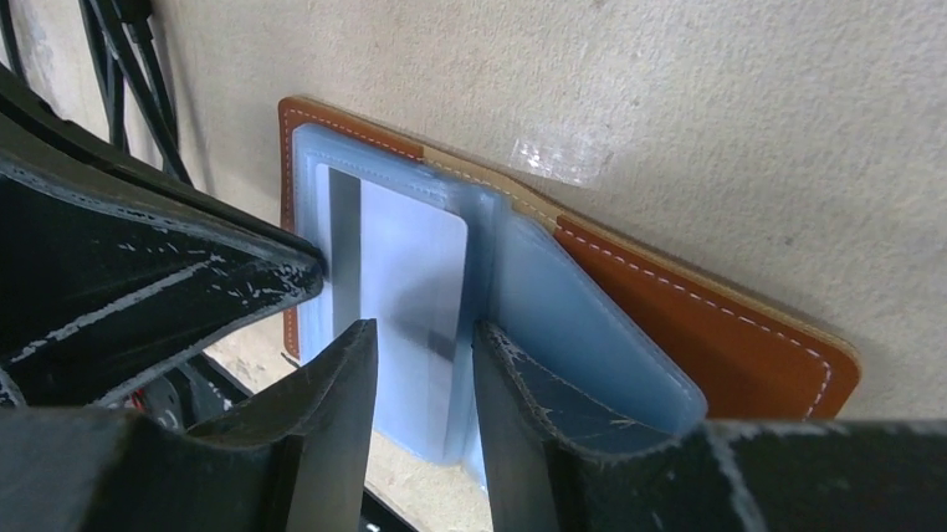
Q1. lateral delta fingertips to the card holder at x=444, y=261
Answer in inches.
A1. Right by 0.2 in

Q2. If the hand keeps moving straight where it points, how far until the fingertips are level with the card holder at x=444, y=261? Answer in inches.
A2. Approximately 0.3 in

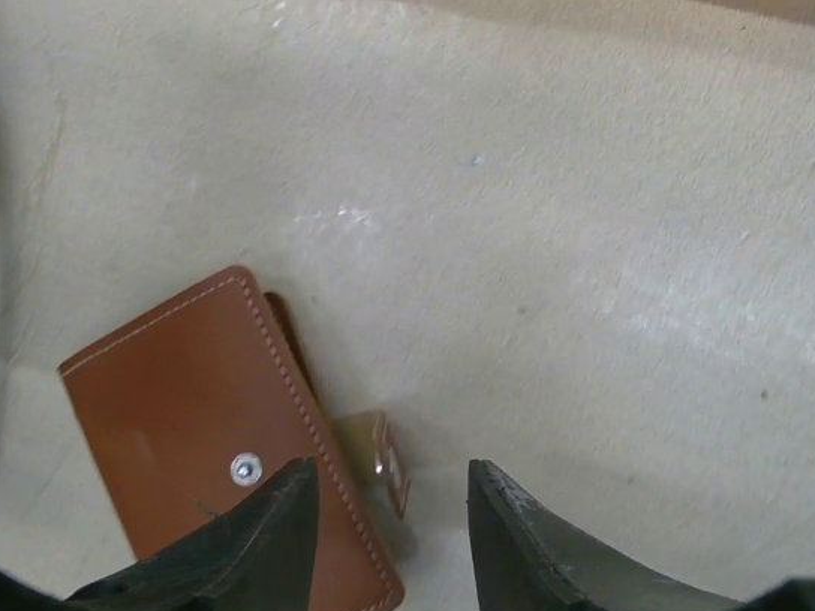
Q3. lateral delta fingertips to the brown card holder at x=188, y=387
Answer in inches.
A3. Left by 2.3 in

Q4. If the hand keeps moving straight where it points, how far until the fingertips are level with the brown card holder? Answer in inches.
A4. Approximately 1.5 in

